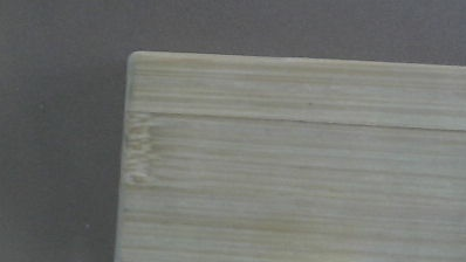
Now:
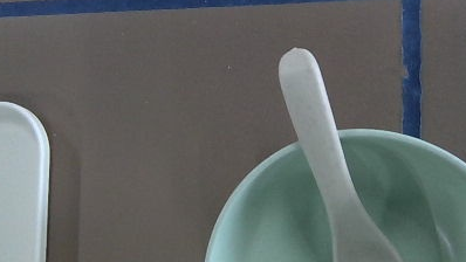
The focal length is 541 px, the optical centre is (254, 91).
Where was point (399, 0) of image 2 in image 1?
out of view
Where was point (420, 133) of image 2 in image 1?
out of view
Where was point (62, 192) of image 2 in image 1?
out of view
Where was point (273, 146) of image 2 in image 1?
out of view
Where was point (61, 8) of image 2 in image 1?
out of view
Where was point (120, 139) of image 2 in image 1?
out of view
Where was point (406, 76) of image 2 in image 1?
out of view
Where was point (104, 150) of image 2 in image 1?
out of view
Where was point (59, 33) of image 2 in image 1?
out of view
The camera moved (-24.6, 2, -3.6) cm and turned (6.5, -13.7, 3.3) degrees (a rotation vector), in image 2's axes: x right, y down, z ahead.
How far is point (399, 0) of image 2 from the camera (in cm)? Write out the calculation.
In image 1: out of view, so can't triangulate
Estimated depth ≈ 28.4 cm
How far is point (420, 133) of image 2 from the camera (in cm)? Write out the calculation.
In image 1: out of view, so can't triangulate
Estimated depth ≈ 27.3 cm
